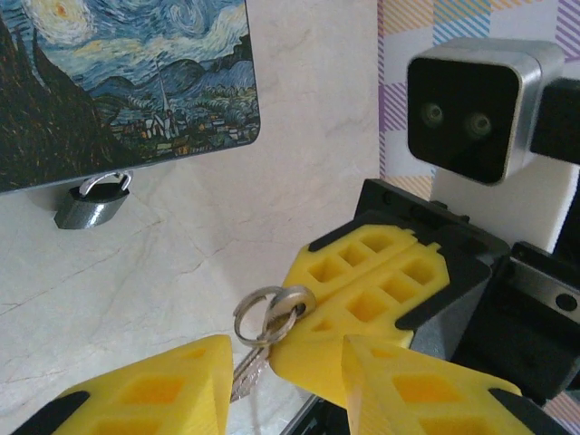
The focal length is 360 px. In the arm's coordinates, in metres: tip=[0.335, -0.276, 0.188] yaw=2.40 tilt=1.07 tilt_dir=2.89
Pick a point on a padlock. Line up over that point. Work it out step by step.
Padlock: pixel (91, 204)
Spot straight below the gripper: (9, 283)
Gap right in the picture ≈ 0.027 m
Gap up in the picture ≈ 0.040 m
Picture right, in the arm's axes = (cos(yaw), sin(yaw)) = (cos(2.40), sin(2.40)) = (-0.737, 0.675)
Picture up, in the arm's axes = (-sin(yaw), cos(yaw)) = (-0.675, -0.737)
Move = gap right × picture right + gap up × picture up = 0.027 × (-0.737, 0.675) + 0.040 × (-0.675, -0.737) = (-0.047, -0.011) m
Goal = tip + move = (0.335, -0.276) + (-0.047, -0.011) = (0.288, -0.287) m
Length of the move = √((-0.047)² + (-0.011)²) = 0.048 m
Lined up before moving (within 0.02 m)? 0.048 ≥ 0.02, so no
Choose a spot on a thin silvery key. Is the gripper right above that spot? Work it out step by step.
Thin silvery key: pixel (291, 304)
Spot straight below the gripper: (9, 283)
Gap right in the picture ≈ 0.010 m
Gap up in the picture ≈ 0.010 m, after correcting for the viewing angle (in raw pixels, the point is below the landing spot)
Picture right, in the arm's axes = (cos(yaw), sin(yaw)) = (cos(2.40), sin(2.40)) = (-0.737, 0.675)
Picture up, in the arm's axes = (-sin(yaw), cos(yaw)) = (-0.675, -0.737)
Move = gap right × picture right + gap up × picture up = 0.010 × (-0.737, 0.675) + 0.010 × (-0.675, -0.737) = (-0.014, -0.001) m
Goal = tip + move = (0.335, -0.276) + (-0.014, -0.001) = (0.321, -0.277) m
Length of the move = √((-0.014)² + (-0.001)²) = 0.014 m
Lined up (within 0.02 m)? 0.014 < 0.02, so yes
